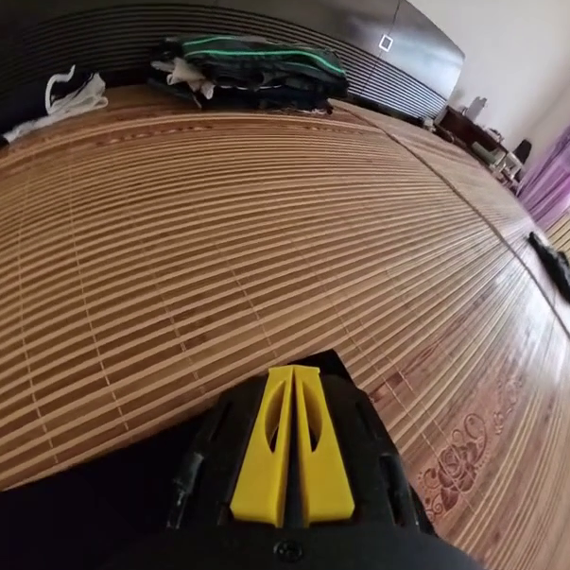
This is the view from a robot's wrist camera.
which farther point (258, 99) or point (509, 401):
Point (258, 99)
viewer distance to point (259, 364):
7.9 inches
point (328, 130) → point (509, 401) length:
26.8 inches
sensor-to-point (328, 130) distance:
24.7 inches
